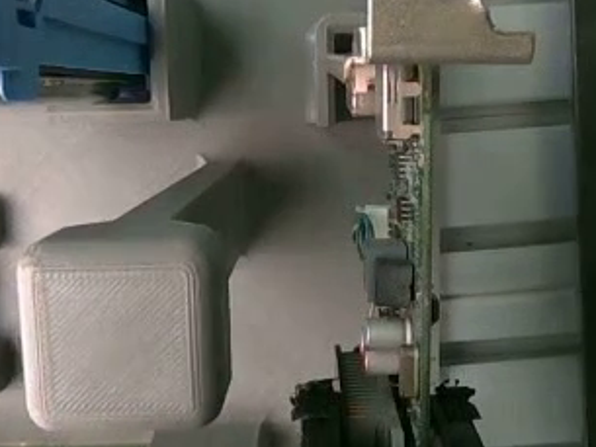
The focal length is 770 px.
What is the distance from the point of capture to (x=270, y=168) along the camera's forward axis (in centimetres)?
24.9

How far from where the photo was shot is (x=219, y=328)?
0.380 feet

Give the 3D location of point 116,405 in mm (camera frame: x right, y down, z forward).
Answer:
(-26, 26, 113)

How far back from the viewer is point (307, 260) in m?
0.253

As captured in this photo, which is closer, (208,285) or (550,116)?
(208,285)

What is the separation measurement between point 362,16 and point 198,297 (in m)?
0.120

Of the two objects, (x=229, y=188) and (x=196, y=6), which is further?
(x=196, y=6)

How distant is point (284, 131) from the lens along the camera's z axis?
24.6 cm

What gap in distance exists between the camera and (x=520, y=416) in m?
0.264

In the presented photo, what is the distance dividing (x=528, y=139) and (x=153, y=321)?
172mm

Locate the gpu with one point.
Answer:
[405, 223]

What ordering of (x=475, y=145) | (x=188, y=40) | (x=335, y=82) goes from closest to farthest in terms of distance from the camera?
1. (x=335, y=82)
2. (x=188, y=40)
3. (x=475, y=145)

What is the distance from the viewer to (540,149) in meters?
0.248

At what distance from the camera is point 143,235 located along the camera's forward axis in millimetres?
114

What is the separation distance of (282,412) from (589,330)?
0.104 metres

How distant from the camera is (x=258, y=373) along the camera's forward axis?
0.259 metres

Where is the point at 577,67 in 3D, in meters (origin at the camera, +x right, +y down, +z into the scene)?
(0.085, -0.047, 0.227)
